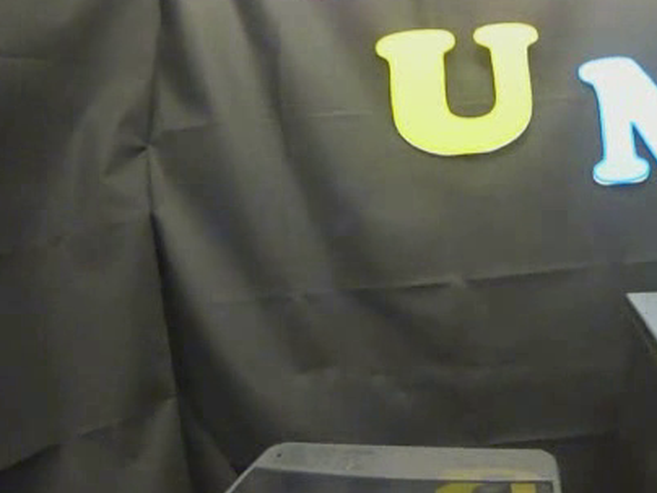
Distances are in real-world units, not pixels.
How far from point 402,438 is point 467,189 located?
373 mm

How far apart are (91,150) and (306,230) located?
0.305 metres

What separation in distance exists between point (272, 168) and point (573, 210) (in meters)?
0.384

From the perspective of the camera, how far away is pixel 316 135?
0.664 m

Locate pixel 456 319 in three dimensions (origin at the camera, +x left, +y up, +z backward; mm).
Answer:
(-156, -103, -636)

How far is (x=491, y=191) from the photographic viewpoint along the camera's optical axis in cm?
64.1

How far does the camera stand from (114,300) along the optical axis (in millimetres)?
628

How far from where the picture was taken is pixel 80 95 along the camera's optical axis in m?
0.610

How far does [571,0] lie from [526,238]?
402 mm

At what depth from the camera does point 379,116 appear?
0.665 meters

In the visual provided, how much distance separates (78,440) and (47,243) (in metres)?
0.275

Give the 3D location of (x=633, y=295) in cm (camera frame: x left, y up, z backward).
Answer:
(-36.5, -6.4, -56.5)

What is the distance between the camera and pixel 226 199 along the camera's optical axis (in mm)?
658

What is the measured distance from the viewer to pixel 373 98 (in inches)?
26.26

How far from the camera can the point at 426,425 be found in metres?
0.631

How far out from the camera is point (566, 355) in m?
0.605

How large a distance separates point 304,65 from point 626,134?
434 millimetres

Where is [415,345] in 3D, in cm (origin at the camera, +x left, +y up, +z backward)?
(-10.5, -14.0, -64.1)
